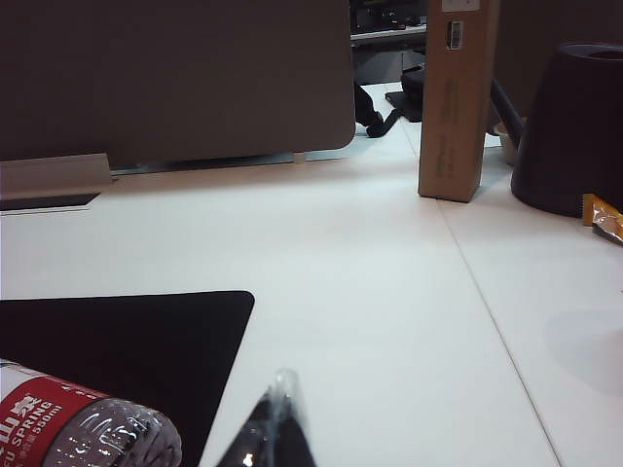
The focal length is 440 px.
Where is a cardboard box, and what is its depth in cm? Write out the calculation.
Pixel: (455, 96)
Edges: (422, 98), (489, 102)
Apparent size = √((489 − 422)² + (102 − 98)²) = 67 px
True size ≈ 7.7 cm
Distance = focal length × true size ÷ apparent size = 440 × 7.7 ÷ 67 = 50.6 cm
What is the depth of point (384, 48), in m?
3.543
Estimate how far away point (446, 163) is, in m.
0.557
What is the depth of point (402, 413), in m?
0.287
